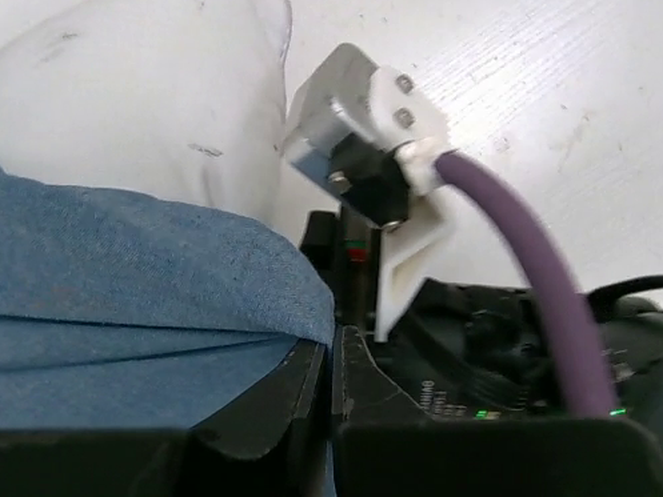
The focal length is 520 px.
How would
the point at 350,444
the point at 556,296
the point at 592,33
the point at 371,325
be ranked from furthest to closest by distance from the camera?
the point at 592,33
the point at 371,325
the point at 556,296
the point at 350,444

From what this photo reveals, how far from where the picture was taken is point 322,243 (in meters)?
0.192

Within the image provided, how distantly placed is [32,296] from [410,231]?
0.131m

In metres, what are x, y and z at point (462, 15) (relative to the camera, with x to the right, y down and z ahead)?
(0.102, -0.182, 0.411)

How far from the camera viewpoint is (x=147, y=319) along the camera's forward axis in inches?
7.05

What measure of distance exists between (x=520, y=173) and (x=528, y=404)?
10.59 inches

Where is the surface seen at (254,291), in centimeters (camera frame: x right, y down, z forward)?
(-2.4, 1.4, 16.4)

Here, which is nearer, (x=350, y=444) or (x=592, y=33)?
(x=350, y=444)

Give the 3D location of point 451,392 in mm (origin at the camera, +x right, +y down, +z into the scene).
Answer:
(43, 51, 181)

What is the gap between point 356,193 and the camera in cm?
14.6

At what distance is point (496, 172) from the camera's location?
1.339 feet

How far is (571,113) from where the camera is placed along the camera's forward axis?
399 millimetres

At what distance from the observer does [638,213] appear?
0.391m

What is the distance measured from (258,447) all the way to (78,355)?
141mm

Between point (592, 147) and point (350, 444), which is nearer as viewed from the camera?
point (350, 444)

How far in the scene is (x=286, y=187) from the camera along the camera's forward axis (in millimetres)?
433

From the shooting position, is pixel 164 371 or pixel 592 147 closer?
pixel 164 371

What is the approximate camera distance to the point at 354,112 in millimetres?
136

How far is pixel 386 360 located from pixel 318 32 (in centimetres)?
32.7

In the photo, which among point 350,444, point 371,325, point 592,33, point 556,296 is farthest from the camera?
point 592,33

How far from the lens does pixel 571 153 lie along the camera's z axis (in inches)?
15.69

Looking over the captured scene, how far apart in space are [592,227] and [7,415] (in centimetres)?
38.9

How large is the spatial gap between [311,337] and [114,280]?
85 mm
